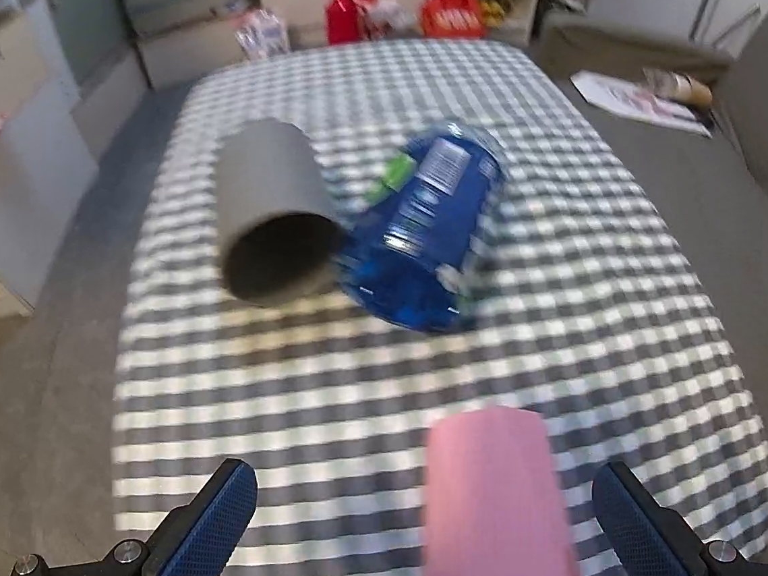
Query: How wide does the hand have to open to take the blue plastic bottle at pixel x=427, y=236? No need to be exact.
Result: 6 cm
Query: Of the pink cup at pixel x=497, y=533 and the checked table at pixel x=609, y=263, which sits deeper in the scene?
Result: the checked table
